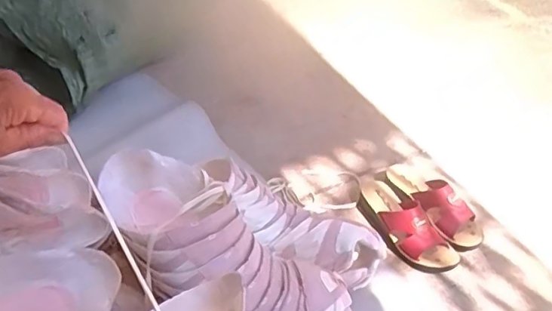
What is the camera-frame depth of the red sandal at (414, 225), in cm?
99.8
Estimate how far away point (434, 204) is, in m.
1.00
